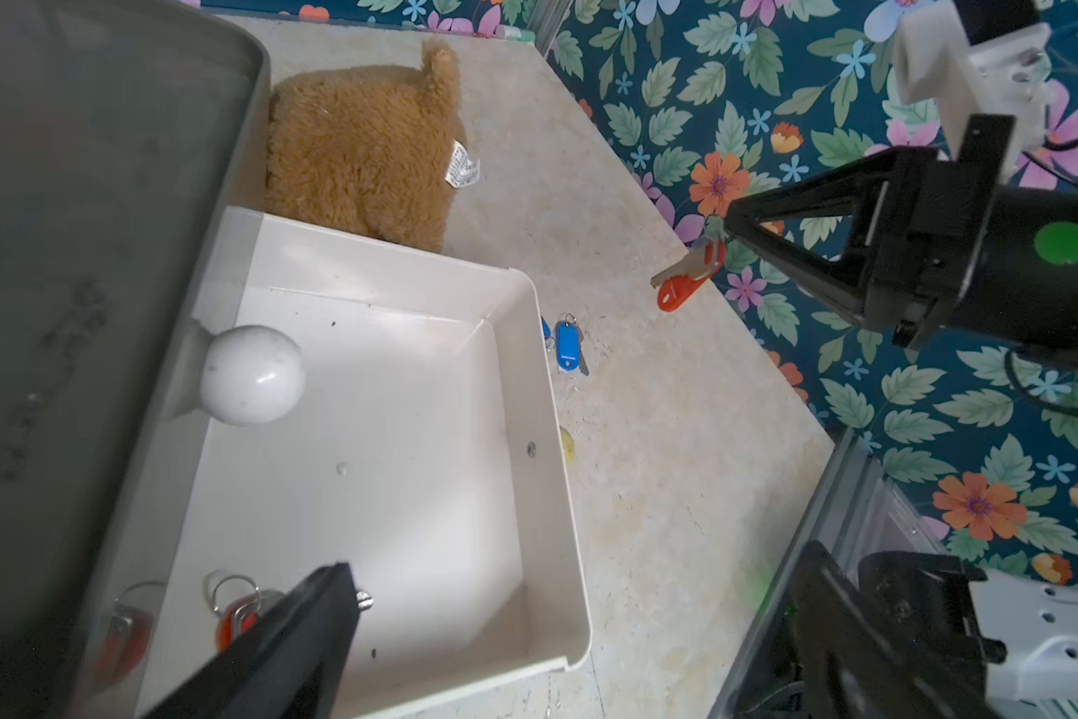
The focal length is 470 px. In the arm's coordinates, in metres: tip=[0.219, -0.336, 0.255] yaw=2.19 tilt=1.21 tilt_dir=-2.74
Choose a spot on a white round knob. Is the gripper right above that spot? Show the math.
White round knob: pixel (253, 374)
Where the gripper would land: (391, 666)
Gap right in the picture ≈ -0.078 m
Gap up in the picture ≈ 0.054 m
Picture right, in the arm's axes = (cos(yaw), sin(yaw)) = (cos(2.19), sin(2.19)) = (-0.580, 0.814)
Picture up, in the arm's axes = (-sin(yaw), cos(yaw)) = (-0.814, -0.580)
Move = gap right · picture right + gap up · picture up = -0.078 · (-0.580, 0.814) + 0.054 · (-0.814, -0.580) = (0.001, -0.095) m
Target = tip + move = (0.219, -0.336) + (0.001, -0.095) = (0.220, -0.431) m
Length of the move = √(0.001² + (-0.095)²) = 0.095 m
Lined up (within 0.02 m)? 0.095 ≥ 0.02, so no
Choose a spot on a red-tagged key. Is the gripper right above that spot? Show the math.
Red-tagged key: pixel (687, 285)
Where the gripper would land: (391, 666)
Gap right in the picture ≈ 0.084 m
Gap up in the picture ≈ 0.147 m
Picture right, in the arm's axes = (cos(yaw), sin(yaw)) = (cos(2.19), sin(2.19)) = (-0.580, 0.814)
Picture up, in the arm's axes = (-sin(yaw), cos(yaw)) = (-0.814, -0.580)
Move = gap right · picture right + gap up · picture up = 0.084 · (-0.580, 0.814) + 0.147 · (-0.814, -0.580) = (-0.168, -0.017) m
Target = tip + move = (0.219, -0.336) + (-0.168, -0.017) = (0.051, -0.353) m
Length of the move = √((-0.168)² + (-0.017)²) = 0.169 m
Lined up (within 0.02 m)? 0.169 ≥ 0.02, so no
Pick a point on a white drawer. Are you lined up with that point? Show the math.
White drawer: pixel (406, 444)
Where the gripper would land: (391, 666)
Gap right in the picture ≈ -0.016 m (measured parallel to the ground, though from here the point appears right of the landing spot)
Gap up in the picture ≈ 0.095 m
Picture right, in the arm's axes = (cos(yaw), sin(yaw)) = (cos(2.19), sin(2.19)) = (-0.580, 0.814)
Picture up, in the arm's axes = (-sin(yaw), cos(yaw)) = (-0.814, -0.580)
Move = gap right · picture right + gap up · picture up = -0.016 · (-0.580, 0.814) + 0.095 · (-0.814, -0.580) = (-0.068, -0.068) m
Target = tip + move = (0.219, -0.336) + (-0.068, -0.068) = (0.151, -0.404) m
Length of the move = √((-0.068)² + (-0.068)²) = 0.096 m
Lined up (within 0.02 m)? 0.096 ≥ 0.02, so no
